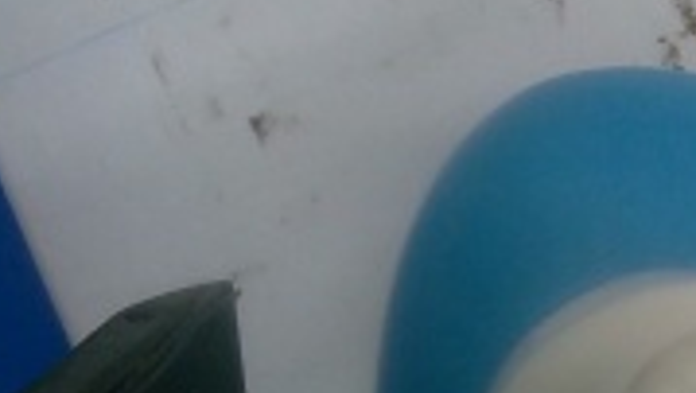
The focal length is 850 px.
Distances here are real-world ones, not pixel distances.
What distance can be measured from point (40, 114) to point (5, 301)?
0.180ft

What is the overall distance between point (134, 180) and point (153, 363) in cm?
17.9

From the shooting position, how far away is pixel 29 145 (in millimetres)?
260

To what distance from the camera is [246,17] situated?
25.0 cm

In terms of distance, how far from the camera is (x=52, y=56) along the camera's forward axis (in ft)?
0.851

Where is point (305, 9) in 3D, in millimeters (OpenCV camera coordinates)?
(-11, -52, 247)

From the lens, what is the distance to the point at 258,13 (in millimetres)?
250

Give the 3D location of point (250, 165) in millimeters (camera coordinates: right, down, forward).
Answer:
(-26, -8, 250)

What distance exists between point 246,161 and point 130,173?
33 mm

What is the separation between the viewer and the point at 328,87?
0.807ft

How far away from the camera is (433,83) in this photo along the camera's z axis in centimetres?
24.1

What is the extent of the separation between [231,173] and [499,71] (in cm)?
8.1

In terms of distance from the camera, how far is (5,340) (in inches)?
9.06

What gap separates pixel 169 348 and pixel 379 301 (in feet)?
0.527

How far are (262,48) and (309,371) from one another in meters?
0.092

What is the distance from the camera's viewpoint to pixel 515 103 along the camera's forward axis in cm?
22.9

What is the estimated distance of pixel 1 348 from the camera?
0.742 feet

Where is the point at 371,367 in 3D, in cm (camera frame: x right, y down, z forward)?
(0.7, 4.9, 24.4)
